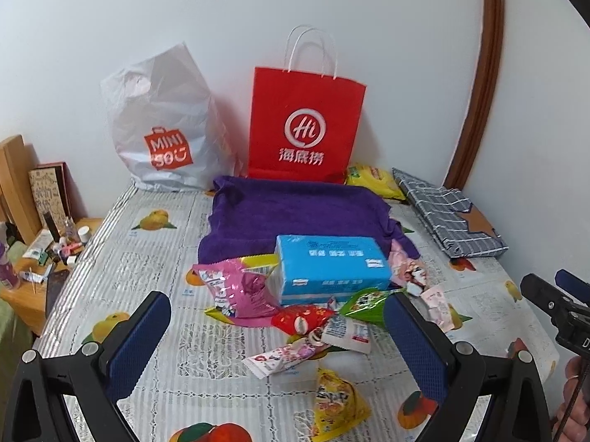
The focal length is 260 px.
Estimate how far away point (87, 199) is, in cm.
65.3
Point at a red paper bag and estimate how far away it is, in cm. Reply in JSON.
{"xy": [306, 117], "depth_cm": 49.1}
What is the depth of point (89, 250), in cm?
35.1
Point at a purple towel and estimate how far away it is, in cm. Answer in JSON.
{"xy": [253, 211], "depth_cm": 50.1}
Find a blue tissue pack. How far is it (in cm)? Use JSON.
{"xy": [317, 269], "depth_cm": 31.3}
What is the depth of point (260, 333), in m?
0.290
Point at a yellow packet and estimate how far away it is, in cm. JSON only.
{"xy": [340, 407], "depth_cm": 18.3}
